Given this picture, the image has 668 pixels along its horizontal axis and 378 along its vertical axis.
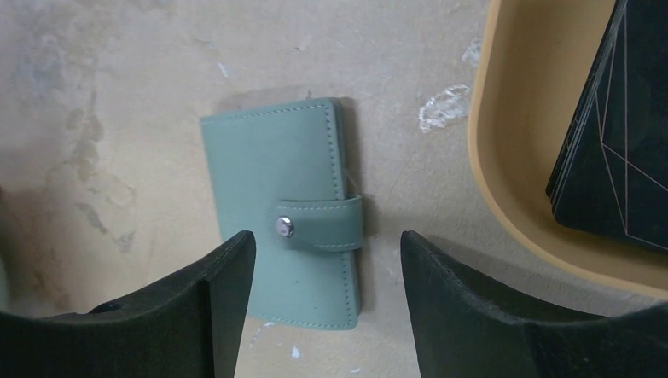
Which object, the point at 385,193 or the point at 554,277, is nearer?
the point at 554,277

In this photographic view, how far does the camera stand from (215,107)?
197 millimetres

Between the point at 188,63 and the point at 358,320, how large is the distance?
161 mm

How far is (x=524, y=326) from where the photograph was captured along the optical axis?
55mm

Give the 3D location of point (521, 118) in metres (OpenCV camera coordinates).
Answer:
(0.057, -0.021, 0.113)

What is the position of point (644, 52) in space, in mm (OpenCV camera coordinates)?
(72, -31, 86)

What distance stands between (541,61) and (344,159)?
7.9 cm

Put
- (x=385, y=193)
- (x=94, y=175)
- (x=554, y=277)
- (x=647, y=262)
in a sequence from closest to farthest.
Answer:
(x=647, y=262)
(x=554, y=277)
(x=385, y=193)
(x=94, y=175)

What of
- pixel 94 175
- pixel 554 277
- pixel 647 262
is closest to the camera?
pixel 647 262

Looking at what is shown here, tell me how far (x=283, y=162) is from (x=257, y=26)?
67mm

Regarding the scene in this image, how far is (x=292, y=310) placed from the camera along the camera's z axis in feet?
0.583

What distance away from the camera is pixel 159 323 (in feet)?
0.216

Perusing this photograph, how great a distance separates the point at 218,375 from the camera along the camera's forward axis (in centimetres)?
9.9

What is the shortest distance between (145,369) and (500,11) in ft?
0.344

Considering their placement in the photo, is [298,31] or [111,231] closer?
[298,31]

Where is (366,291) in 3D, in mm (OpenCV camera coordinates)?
(15, 48, 173)

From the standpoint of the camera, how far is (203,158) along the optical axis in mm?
209

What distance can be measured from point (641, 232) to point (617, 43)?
0.047 metres

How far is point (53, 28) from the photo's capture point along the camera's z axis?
25.7 centimetres

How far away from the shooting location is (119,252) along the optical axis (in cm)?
27.2

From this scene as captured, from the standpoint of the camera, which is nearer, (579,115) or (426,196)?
(579,115)

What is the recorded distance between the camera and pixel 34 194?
1.053ft
